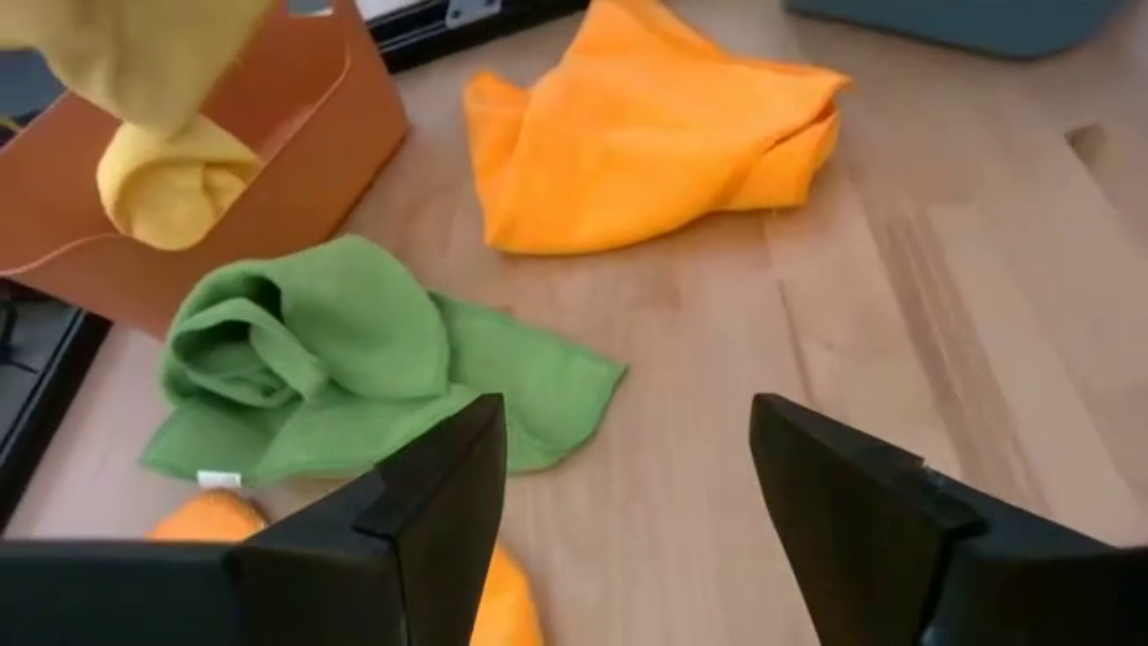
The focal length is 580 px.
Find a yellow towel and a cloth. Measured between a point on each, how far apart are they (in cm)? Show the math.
Yellow towel: pixel (137, 52), depth ≈ 31.2 cm
Cloth: pixel (668, 131), depth ≈ 31.8 cm
Difference across the image ≈ 29.1 cm
Depth difference = 31.8 - 31.2 = 0.6 cm
Straight-line distance = sqrt(difference across the image^2 + depth difference^2) = sqrt(29.1^2 + 0.6^2) = 29.1 cm
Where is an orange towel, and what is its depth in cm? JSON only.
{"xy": [217, 519], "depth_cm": 29.7}
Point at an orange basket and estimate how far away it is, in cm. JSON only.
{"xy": [316, 63], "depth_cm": 47.0}
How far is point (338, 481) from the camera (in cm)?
30.0
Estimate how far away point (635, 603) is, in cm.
22.4
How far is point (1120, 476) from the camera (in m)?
0.196
